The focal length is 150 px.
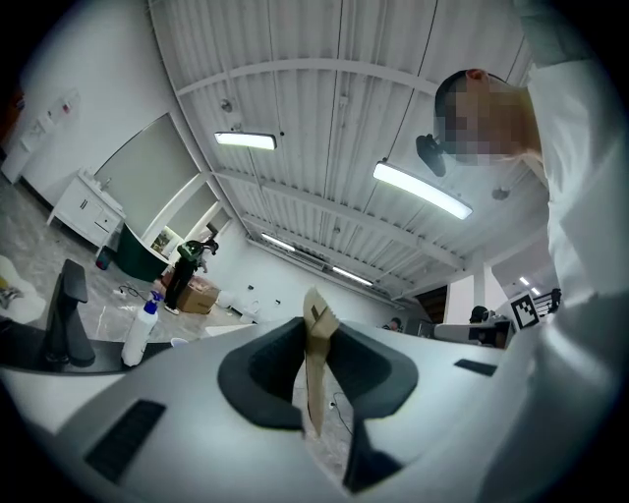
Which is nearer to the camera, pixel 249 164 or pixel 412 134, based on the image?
pixel 412 134

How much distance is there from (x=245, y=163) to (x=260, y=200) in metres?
1.058

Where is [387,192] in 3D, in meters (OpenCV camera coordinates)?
(1.023, -0.784, 1.871)

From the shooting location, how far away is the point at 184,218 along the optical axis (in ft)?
9.516

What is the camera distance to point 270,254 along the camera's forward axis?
5.171 m

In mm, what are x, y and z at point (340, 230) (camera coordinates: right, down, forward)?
(568, -386, 3138)

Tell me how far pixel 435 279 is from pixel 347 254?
2.210 m

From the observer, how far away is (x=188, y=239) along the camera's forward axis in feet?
10.406

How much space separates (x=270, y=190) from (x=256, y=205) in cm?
140.9

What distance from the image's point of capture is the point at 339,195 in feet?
7.690

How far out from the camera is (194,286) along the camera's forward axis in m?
2.377

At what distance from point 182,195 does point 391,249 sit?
15.359ft

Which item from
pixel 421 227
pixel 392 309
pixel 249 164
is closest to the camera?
pixel 421 227

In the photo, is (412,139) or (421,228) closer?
(412,139)

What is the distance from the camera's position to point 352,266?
3.934 metres

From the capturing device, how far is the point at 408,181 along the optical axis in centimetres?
129.0

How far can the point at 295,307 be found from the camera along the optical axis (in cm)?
444.2

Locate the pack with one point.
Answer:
[316,345]
